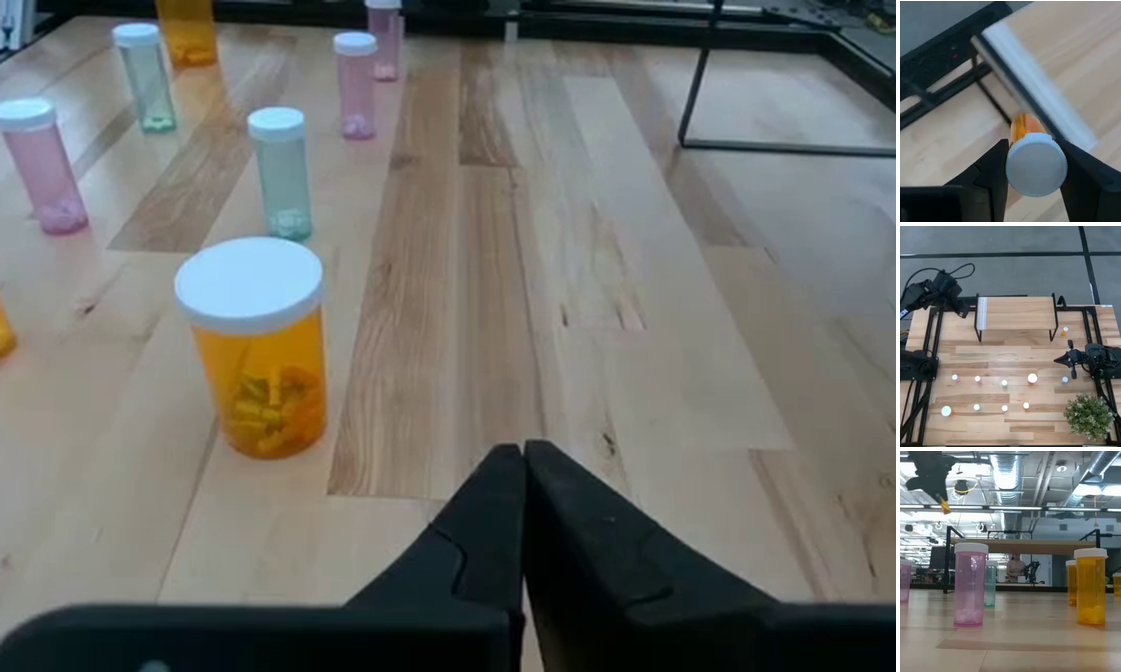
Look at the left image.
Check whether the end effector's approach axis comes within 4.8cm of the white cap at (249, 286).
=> No
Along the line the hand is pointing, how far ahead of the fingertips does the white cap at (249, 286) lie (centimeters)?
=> About 10.3cm
